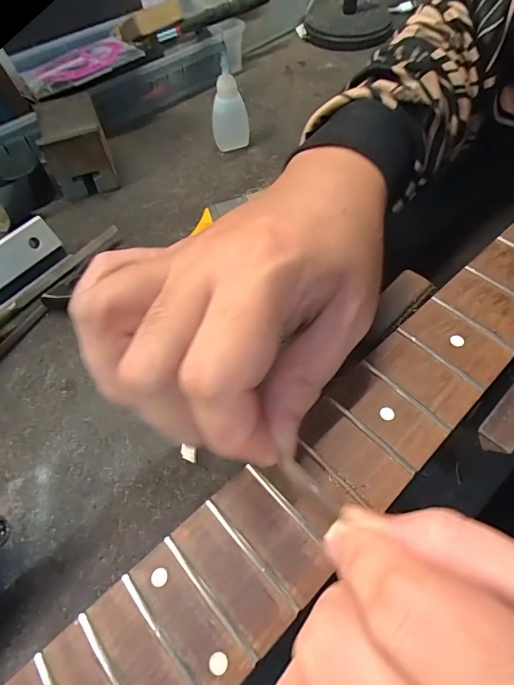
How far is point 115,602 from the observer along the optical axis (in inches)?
5.76

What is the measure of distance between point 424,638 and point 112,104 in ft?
1.586

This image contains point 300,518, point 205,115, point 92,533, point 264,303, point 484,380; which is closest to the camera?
point 264,303

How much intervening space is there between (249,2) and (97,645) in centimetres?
59.8

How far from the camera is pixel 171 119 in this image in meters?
0.444

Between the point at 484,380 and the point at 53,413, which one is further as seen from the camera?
the point at 53,413

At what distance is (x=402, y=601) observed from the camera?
9.5 centimetres

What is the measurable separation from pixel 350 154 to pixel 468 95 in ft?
0.427

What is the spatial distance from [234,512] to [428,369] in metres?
0.107

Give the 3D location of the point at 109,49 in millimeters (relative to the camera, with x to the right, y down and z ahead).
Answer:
(-144, -286, 402)

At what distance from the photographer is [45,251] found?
314 mm

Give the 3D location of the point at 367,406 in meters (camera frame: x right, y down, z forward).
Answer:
(0.049, 0.028, 0.181)

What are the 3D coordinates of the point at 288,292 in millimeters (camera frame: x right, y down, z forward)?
(11, -17, 144)

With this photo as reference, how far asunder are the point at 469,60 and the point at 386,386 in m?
0.238

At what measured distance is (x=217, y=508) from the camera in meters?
0.161

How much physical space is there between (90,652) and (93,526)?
0.312ft

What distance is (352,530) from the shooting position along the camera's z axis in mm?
133

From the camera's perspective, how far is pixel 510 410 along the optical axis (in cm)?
19.2

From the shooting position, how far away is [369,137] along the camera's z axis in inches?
8.41

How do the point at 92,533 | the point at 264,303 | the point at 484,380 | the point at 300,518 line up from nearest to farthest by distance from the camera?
the point at 264,303 → the point at 300,518 → the point at 484,380 → the point at 92,533

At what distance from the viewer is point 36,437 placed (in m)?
0.257

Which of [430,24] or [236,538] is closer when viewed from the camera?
[236,538]
